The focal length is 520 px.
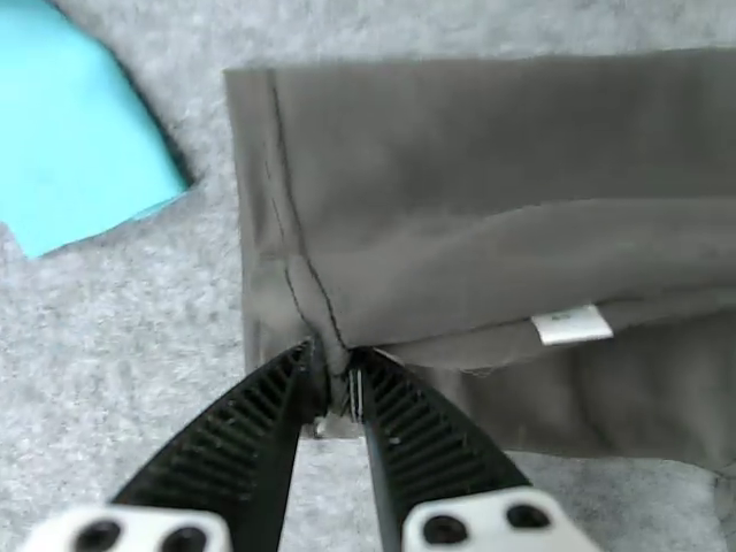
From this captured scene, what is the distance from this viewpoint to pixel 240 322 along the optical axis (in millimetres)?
212

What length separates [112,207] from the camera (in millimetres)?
193

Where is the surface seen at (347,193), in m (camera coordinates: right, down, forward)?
(-0.002, -0.027, 0.186)

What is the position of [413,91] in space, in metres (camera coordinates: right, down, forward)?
(0.021, -0.063, 0.184)

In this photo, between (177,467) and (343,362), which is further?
(343,362)

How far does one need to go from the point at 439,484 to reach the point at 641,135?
157 millimetres

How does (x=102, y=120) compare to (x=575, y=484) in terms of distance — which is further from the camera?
(x=575, y=484)

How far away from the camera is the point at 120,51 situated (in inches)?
7.63

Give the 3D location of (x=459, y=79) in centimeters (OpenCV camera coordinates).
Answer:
(3.7, -6.7, 18.4)

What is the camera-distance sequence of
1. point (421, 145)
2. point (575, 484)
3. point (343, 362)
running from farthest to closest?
point (575, 484) > point (421, 145) > point (343, 362)

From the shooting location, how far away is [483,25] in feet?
0.627

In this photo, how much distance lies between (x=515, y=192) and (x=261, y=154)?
0.092m

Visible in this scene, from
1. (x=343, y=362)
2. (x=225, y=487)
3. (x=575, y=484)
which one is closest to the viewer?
(x=225, y=487)

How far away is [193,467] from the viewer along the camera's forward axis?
0.283 feet

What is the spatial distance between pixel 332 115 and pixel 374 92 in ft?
0.055

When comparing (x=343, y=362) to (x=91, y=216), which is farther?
(x=91, y=216)

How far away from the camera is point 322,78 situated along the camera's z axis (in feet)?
0.614

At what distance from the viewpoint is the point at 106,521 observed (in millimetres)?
73

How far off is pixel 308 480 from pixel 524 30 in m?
0.199

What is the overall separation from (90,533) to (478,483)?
0.187ft

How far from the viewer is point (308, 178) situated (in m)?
0.186

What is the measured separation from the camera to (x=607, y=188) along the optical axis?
187 millimetres

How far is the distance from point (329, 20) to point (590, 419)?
178 millimetres
